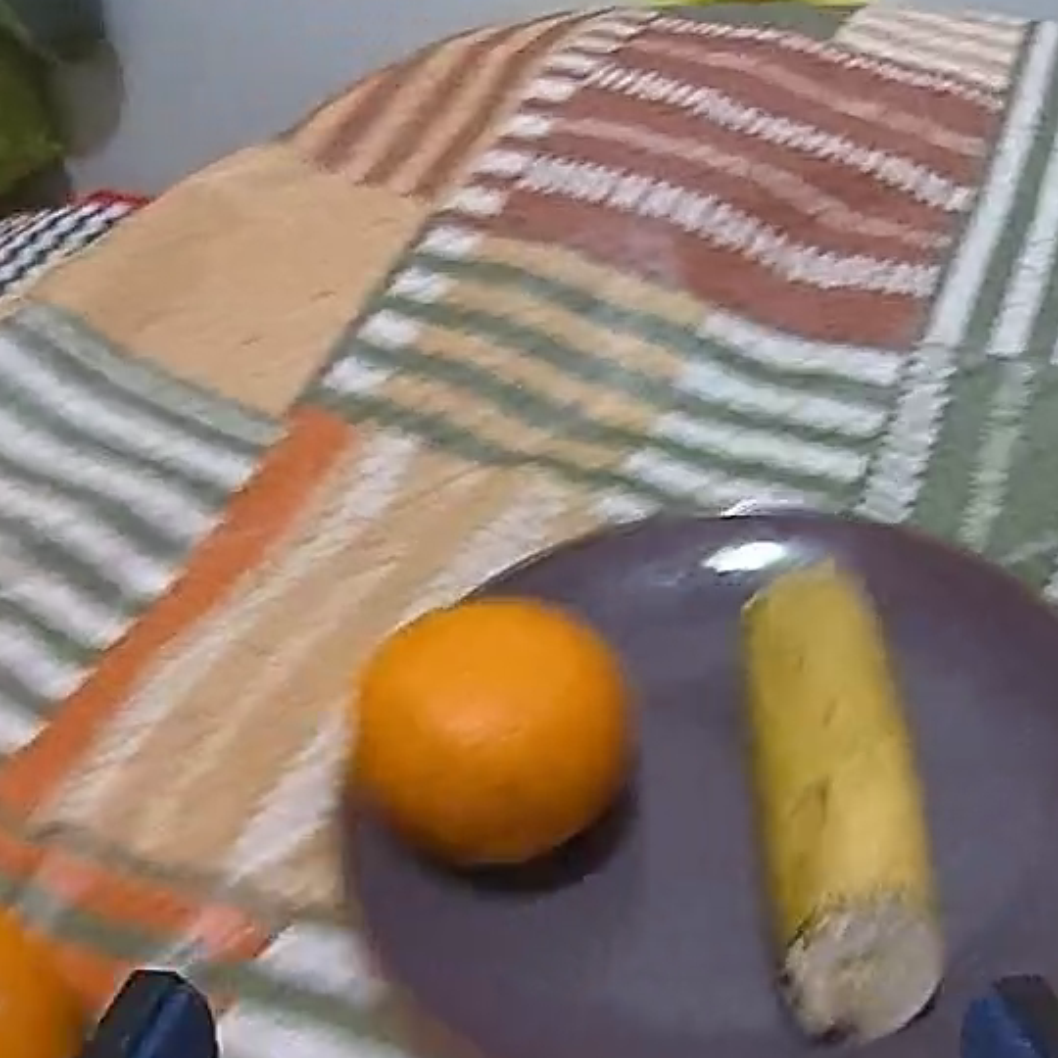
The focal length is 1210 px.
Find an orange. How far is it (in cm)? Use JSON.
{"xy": [490, 716], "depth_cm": 25.8}
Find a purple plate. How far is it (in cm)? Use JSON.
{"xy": [610, 982], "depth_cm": 24.8}
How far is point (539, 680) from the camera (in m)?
0.263
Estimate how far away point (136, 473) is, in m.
0.391
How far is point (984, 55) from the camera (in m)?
0.505
